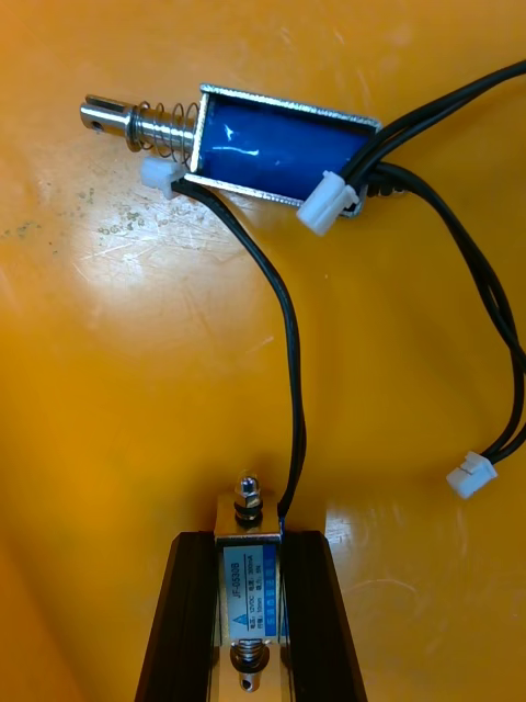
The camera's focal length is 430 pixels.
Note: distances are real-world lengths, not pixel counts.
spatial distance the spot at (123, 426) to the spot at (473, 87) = 9.5cm
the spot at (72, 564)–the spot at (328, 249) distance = 10.7cm
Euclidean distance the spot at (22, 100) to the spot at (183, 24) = 3.6cm
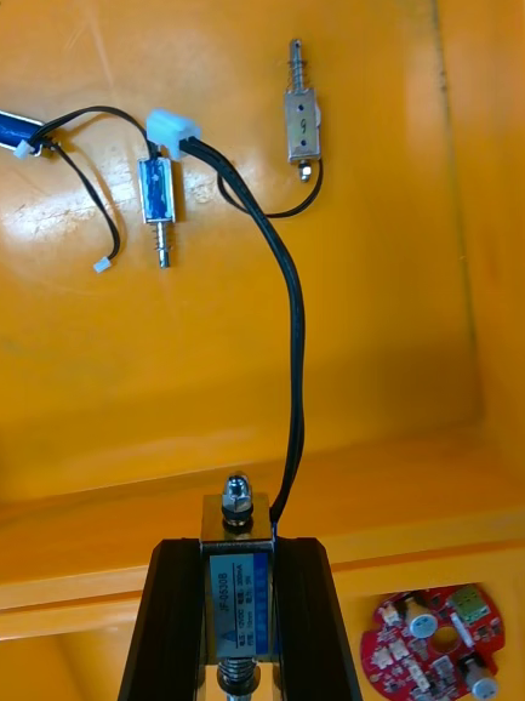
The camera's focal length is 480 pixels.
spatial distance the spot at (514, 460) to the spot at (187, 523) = 16.4cm
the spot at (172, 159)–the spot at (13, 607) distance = 23.7cm
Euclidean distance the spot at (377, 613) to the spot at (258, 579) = 24.3cm
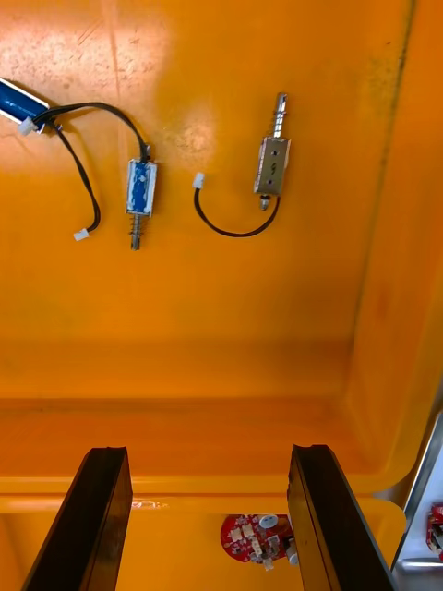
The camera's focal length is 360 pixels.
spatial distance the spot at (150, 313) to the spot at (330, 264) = 12.4cm
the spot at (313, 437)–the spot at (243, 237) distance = 14.4cm
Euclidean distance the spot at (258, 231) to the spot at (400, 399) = 12.6cm
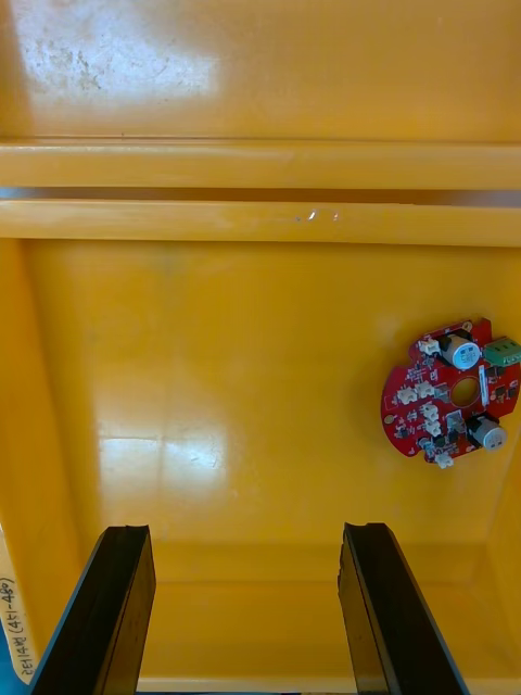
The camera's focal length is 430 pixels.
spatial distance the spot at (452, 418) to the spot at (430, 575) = 15.1cm
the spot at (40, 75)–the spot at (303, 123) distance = 12.8cm
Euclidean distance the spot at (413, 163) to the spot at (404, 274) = 8.9cm
